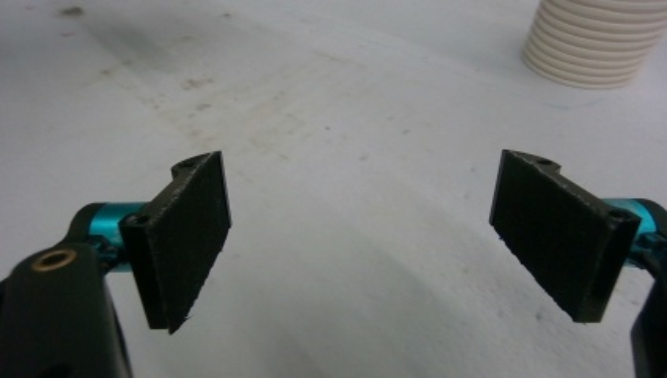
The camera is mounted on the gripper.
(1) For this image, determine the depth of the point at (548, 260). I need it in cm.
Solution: 8.3 cm
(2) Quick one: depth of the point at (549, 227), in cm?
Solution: 8.3 cm
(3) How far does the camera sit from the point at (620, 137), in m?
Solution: 0.182 m
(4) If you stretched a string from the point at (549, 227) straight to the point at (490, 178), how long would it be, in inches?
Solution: 3.5 in
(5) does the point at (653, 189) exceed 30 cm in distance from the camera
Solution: no
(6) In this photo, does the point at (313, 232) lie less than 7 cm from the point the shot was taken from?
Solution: no
